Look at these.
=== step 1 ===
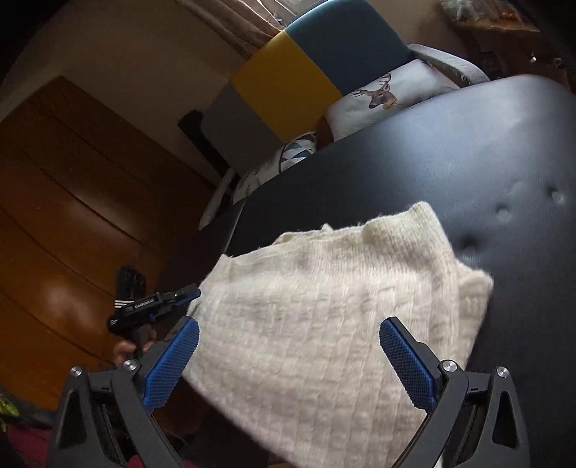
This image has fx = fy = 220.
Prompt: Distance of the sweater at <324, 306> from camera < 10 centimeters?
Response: Nope

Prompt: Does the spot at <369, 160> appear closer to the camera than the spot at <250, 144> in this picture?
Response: Yep

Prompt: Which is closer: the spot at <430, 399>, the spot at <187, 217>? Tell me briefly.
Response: The spot at <430, 399> sits closer.

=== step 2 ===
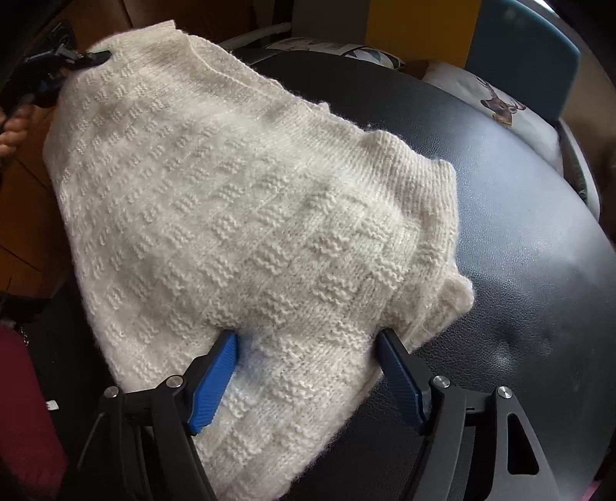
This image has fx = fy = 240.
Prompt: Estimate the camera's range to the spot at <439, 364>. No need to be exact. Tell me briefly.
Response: The depth is 11 centimeters.

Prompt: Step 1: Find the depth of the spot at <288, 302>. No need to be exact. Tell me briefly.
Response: 29 centimeters from the camera.

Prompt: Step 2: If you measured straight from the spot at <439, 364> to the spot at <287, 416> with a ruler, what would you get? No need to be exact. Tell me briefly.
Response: It's about 8 centimeters.

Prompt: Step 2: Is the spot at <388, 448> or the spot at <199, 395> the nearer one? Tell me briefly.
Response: The spot at <199, 395> is closer.

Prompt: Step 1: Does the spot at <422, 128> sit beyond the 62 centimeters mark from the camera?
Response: Nope

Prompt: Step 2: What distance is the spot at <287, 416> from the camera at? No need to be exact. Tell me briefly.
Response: The spot at <287, 416> sits about 9 centimeters away.

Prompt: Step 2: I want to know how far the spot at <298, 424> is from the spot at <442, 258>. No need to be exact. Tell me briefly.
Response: I get 10 centimeters.

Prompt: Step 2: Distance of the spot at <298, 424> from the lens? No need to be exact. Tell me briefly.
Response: It's 9 centimeters away.

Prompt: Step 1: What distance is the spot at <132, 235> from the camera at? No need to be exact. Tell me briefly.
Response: About 113 centimeters from the camera.

